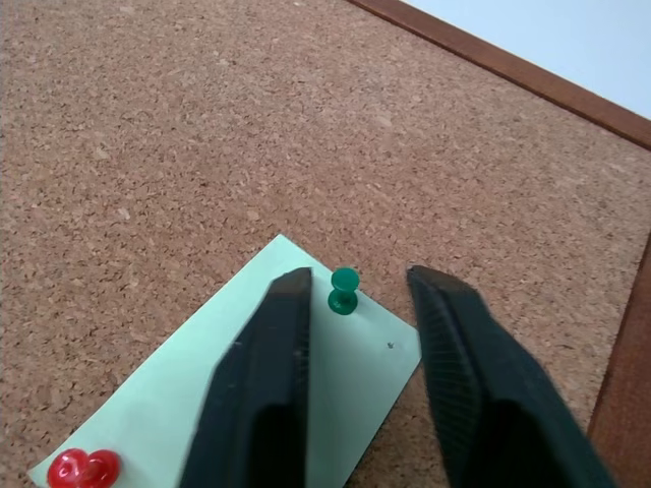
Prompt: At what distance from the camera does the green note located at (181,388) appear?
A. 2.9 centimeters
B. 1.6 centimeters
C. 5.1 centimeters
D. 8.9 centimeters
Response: D. 8.9 centimeters

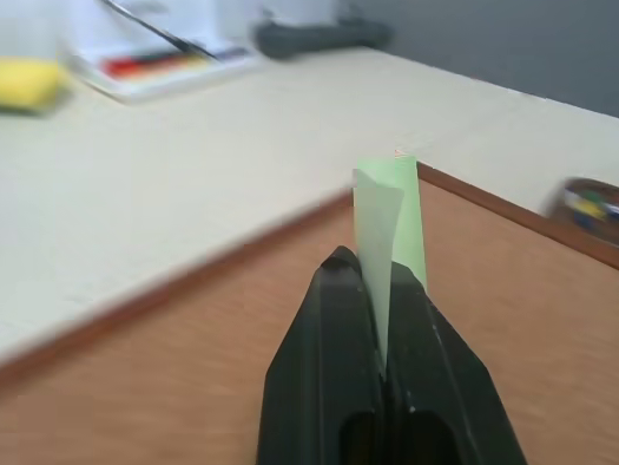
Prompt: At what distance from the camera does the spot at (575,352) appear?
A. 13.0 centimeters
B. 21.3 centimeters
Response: B. 21.3 centimeters

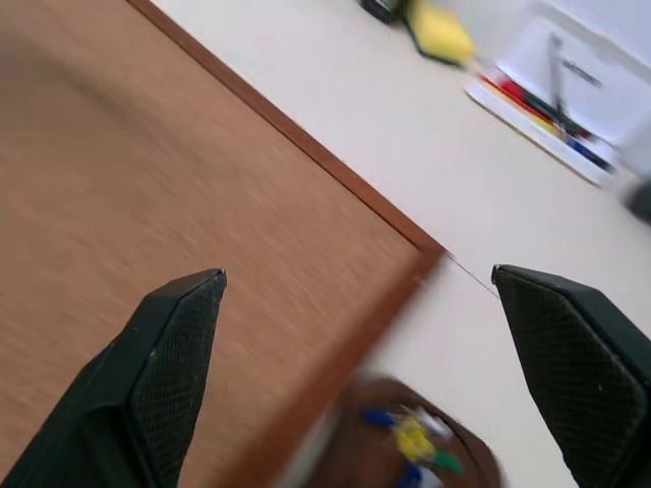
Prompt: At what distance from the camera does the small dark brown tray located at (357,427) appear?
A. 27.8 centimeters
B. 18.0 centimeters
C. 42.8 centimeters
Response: B. 18.0 centimeters

